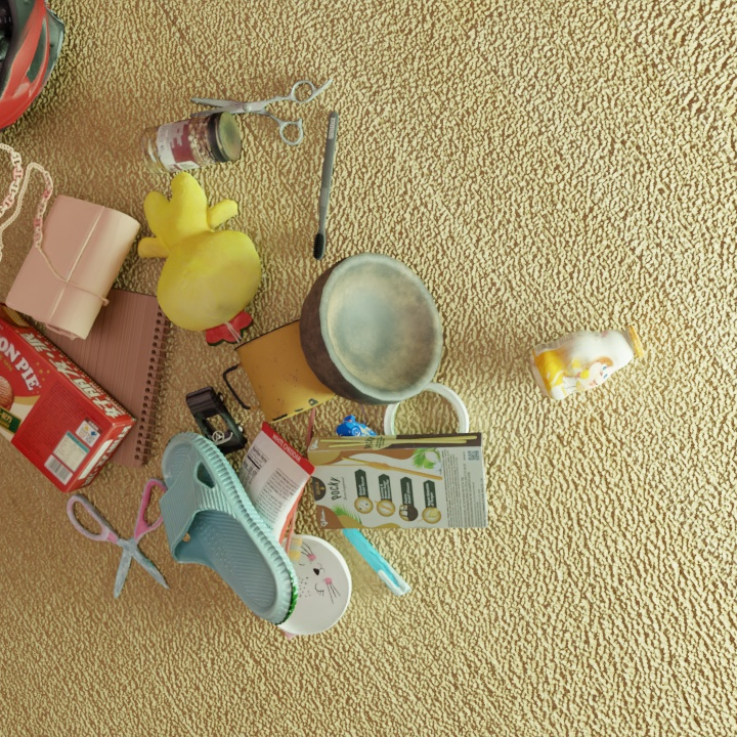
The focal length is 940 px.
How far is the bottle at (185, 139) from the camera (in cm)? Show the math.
Edges: (142, 151), (241, 132)
Real span: about 11.6 cm
Span in the image = sqrt((241 - 142)^2 + (151 - 132)^2) = 101 px
Distance from the camera = focal length * real span / span in the image = 940 * 11.6 / 101 = 108.0 cm
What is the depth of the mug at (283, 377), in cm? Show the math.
Edges: (262, 334), (301, 413)
Real span: about 9.8 cm
Span in the image = sqrt((301 - 262)^2 + (413 - 334)^2) = 88 px
Distance from the camera = focal length * real span / span in the image = 940 * 9.8 / 88 = 104.7 cm
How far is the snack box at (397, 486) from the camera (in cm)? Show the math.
Edges: (311, 484), (485, 480)
Real span: about 19.1 cm
Span in the image = sqrt((485 - 311)^2 + (484 - 480)^2) = 174 px
Distance from the camera = focal length * real span / span in the image = 940 * 19.1 / 174 = 103.2 cm
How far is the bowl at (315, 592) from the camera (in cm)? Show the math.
Edges: (308, 534), (290, 638)
Real span: about 12.1 cm
Span in the image = sqrt((308 - 290)^2 + (638 - 534)^2) = 106 px
Distance from the camera = focal length * real span / span in the image = 940 * 12.1 / 106 = 107.3 cm
